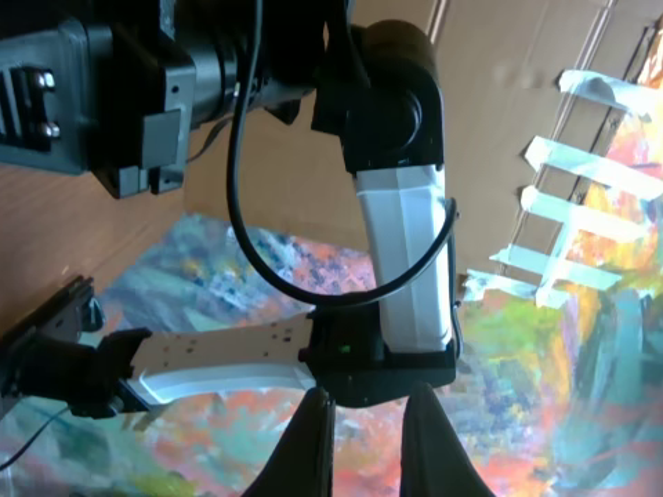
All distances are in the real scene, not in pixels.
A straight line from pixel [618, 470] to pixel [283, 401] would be 1.09 m long.
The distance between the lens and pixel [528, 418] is 1.29 m.
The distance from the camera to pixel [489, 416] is 1.29 m.
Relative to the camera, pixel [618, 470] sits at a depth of 1.36 m.
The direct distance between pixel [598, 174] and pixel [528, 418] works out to 0.74 m.
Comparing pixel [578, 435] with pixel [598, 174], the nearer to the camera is pixel [598, 174].
